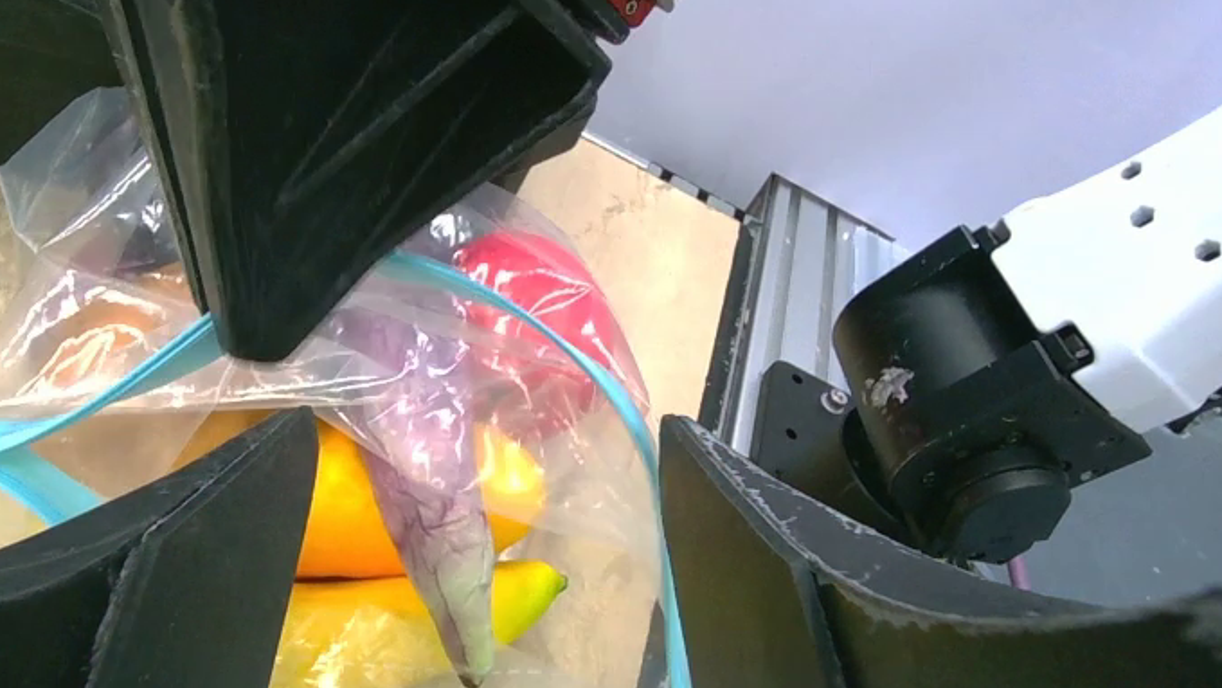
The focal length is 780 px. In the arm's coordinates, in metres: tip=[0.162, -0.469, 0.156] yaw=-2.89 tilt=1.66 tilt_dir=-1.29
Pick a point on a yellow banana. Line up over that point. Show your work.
Yellow banana: at (362, 649)
Going straight down, the gripper lands at: (369, 665)
Offset right in the picture ≈ -0.003 m
Offset up in the picture ≈ 0.004 m
Picture right, in the arm's axes = (cos(yaw), sin(yaw)) = (cos(-2.89), sin(-2.89)) = (-0.969, -0.249)
Picture up, in the arm's axes = (-sin(yaw), cos(yaw)) = (0.249, -0.969)
Move = offset right × picture right + offset up × picture up = -0.003 × (-0.969, -0.249) + 0.004 × (0.249, -0.969) = (0.004, -0.003) m
Goal = tip + move = (0.162, -0.469) + (0.004, -0.003) = (0.166, -0.472) m
Length of the move = √(0.004² + (-0.003)²) = 0.005 m
Already lined up (within 0.02 m)? 0.005 < 0.02, so yes
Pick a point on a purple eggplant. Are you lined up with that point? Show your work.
Purple eggplant: at (425, 514)
Going straight down, the gripper lands at: (369, 665)
Offset right in the picture ≈ 0.002 m
Offset up in the picture ≈ 0.019 m
Picture right, in the arm's axes = (cos(yaw), sin(yaw)) = (cos(-2.89), sin(-2.89)) = (-0.969, -0.249)
Picture up, in the arm's axes = (-sin(yaw), cos(yaw)) = (0.249, -0.969)
Move = offset right × picture right + offset up × picture up = 0.002 × (-0.969, -0.249) + 0.019 × (0.249, -0.969) = (0.003, -0.019) m
Goal = tip + move = (0.162, -0.469) + (0.003, -0.019) = (0.165, -0.488) m
Length of the move = √(0.003² + (-0.019)²) = 0.019 m
Lined up (within 0.02 m)? 0.019 < 0.02, so yes
